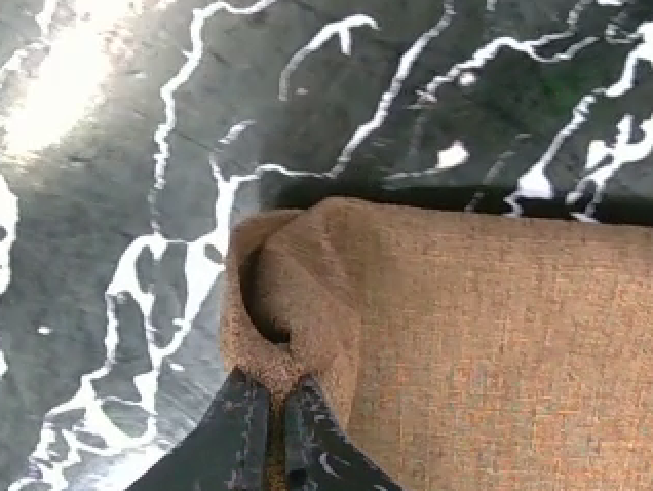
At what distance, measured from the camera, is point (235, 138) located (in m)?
0.197

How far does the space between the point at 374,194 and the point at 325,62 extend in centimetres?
3.4

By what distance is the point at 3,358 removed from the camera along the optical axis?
0.754ft

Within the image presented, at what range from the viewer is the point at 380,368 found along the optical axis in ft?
0.675

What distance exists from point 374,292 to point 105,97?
8.2 cm

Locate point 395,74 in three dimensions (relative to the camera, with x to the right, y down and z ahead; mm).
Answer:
(16, -39, 188)

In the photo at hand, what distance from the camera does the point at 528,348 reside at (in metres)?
0.201

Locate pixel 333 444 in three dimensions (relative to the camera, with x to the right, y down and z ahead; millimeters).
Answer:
(1, 28, 111)

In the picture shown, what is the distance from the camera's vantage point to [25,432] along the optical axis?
240mm

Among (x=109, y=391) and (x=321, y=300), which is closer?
(x=321, y=300)

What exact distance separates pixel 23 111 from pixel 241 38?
5.9cm

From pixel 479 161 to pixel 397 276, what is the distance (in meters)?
0.034

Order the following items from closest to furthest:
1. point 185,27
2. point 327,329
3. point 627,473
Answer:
point 327,329, point 185,27, point 627,473

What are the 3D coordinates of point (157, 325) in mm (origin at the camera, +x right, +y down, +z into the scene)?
(-47, 22, 220)

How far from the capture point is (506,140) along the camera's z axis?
0.191m

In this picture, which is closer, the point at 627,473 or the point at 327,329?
the point at 327,329

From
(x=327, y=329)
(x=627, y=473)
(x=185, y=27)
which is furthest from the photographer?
(x=627, y=473)

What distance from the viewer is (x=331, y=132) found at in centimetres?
19.4

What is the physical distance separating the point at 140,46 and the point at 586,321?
0.126 meters

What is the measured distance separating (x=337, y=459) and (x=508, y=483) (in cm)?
12.6

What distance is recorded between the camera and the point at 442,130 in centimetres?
19.2

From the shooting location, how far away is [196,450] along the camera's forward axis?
4.00 inches

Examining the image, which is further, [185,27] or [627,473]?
[627,473]
